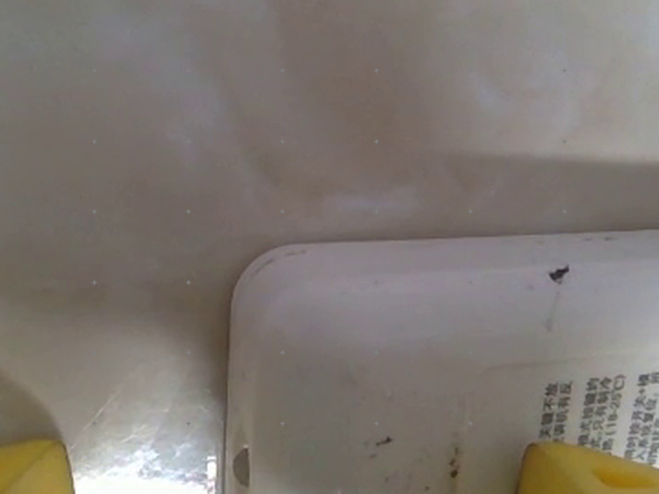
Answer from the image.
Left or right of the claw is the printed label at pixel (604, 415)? right
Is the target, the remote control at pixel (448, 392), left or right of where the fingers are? right
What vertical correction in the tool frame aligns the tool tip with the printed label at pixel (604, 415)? 0.6cm up
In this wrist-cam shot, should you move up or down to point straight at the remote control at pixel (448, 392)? up
